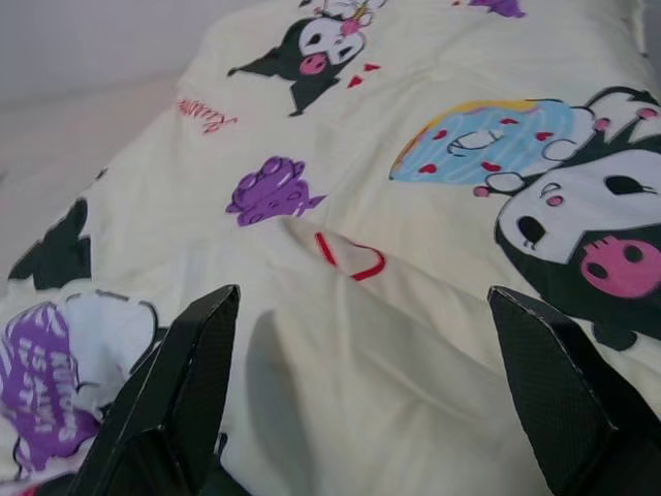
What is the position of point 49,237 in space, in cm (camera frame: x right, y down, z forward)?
(-31.4, -1.1, 47.9)

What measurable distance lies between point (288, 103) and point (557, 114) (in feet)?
1.030

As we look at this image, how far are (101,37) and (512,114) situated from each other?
0.836m

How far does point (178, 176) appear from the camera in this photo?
0.496m

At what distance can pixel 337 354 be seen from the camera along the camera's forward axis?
0.126 metres

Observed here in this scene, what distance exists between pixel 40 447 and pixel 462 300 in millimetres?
270

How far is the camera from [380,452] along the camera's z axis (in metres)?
0.110

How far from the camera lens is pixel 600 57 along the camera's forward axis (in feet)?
1.170

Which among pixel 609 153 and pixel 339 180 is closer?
pixel 609 153

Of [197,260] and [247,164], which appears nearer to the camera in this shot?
[197,260]

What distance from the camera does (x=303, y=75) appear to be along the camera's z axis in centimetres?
56.4

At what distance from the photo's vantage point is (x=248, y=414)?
0.126m

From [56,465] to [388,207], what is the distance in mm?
282

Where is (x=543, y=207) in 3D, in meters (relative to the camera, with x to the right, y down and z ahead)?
(0.140, -0.025, 0.271)

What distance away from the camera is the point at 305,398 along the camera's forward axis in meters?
0.122

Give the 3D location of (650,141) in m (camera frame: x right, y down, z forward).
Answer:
(0.205, -0.067, 0.265)

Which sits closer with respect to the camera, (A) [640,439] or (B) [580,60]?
(A) [640,439]

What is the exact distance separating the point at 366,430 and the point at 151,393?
6.3cm

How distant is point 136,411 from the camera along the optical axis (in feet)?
0.228

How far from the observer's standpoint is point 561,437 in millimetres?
79

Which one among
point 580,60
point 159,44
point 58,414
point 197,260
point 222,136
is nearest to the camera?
point 197,260

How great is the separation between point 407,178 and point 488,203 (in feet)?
0.245

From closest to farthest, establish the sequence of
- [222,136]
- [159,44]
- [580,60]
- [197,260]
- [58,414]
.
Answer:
[197,260] → [58,414] → [580,60] → [222,136] → [159,44]
